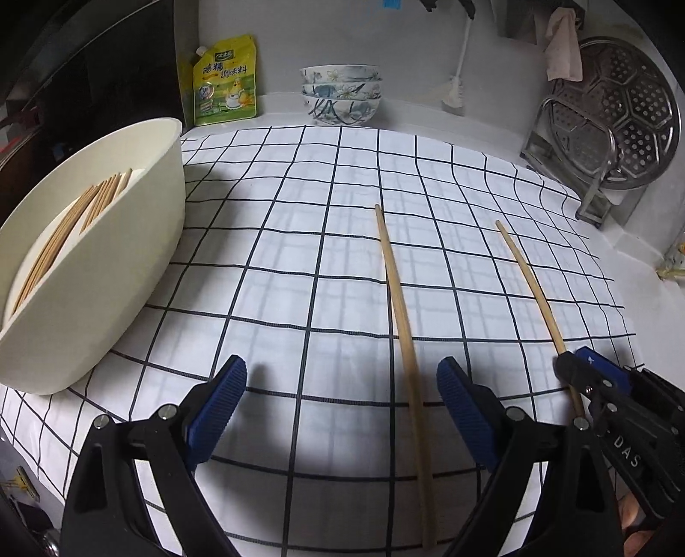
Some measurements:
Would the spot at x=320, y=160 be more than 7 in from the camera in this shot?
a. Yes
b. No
a. Yes
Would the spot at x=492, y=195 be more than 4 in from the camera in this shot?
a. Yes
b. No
a. Yes
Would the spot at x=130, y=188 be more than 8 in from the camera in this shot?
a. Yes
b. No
b. No
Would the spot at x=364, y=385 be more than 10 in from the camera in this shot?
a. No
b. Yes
a. No
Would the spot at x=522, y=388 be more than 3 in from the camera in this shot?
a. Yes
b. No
a. Yes
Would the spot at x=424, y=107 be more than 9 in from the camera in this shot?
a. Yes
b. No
a. Yes
